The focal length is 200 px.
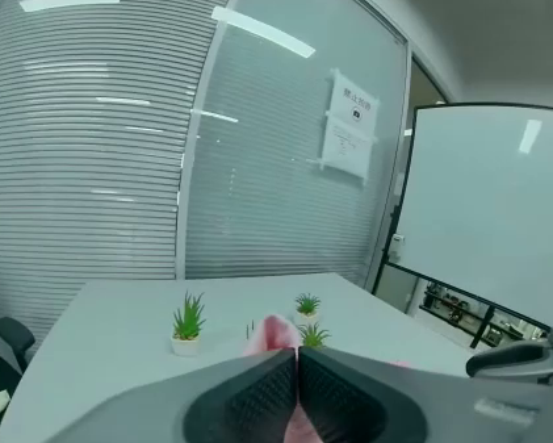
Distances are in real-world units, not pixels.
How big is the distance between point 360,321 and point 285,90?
0.901 meters

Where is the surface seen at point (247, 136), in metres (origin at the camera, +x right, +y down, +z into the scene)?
(-0.110, -0.323, 0.736)

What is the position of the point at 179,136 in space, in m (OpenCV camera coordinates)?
(-0.326, -0.294, 0.631)

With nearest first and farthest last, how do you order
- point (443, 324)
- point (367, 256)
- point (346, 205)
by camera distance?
point (346, 205)
point (367, 256)
point (443, 324)

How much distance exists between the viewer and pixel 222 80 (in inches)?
25.92

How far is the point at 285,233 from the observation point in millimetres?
874

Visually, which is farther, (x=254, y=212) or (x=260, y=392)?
(x=254, y=212)

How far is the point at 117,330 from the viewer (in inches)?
13.03

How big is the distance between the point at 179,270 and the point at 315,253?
0.627 m

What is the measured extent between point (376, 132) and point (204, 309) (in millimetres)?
1172

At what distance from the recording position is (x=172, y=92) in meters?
0.593

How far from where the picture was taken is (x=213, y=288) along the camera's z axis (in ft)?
1.998

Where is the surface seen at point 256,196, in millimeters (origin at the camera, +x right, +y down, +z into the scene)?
(-78, -100, 791)

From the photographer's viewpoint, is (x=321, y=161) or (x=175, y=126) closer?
(x=175, y=126)

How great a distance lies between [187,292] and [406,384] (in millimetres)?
619

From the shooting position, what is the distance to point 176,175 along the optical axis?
25.55 inches

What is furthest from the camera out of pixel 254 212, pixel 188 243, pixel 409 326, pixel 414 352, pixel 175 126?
pixel 254 212

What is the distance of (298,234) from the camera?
904 mm

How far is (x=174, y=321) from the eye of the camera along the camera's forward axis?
0.409 m

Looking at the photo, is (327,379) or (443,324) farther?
(443,324)

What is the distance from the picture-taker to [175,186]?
653 mm

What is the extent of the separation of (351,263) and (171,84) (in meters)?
1.188

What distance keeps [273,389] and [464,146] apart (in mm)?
1148
